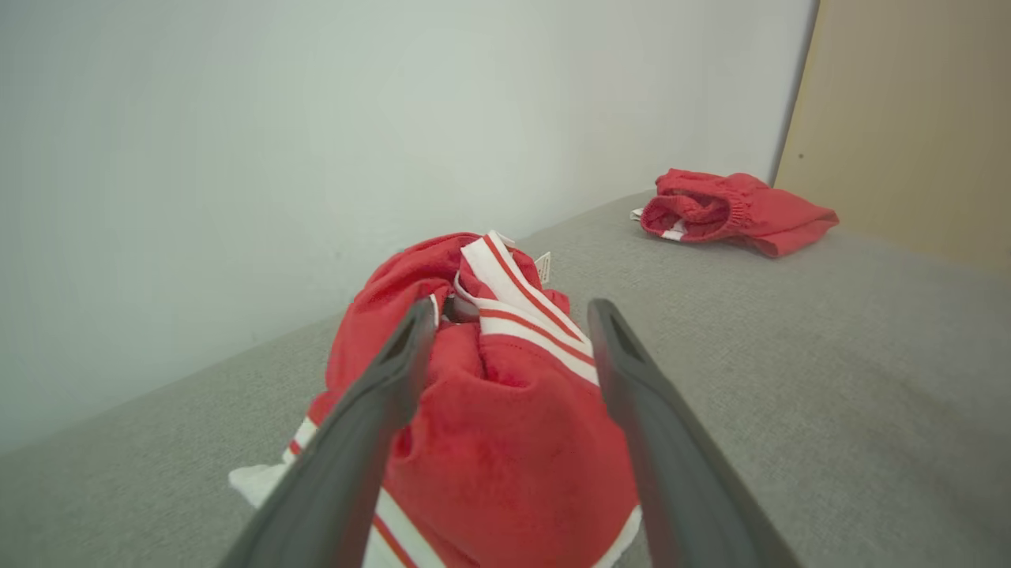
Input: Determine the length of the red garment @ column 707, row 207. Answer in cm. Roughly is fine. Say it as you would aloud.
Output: nineteen centimetres
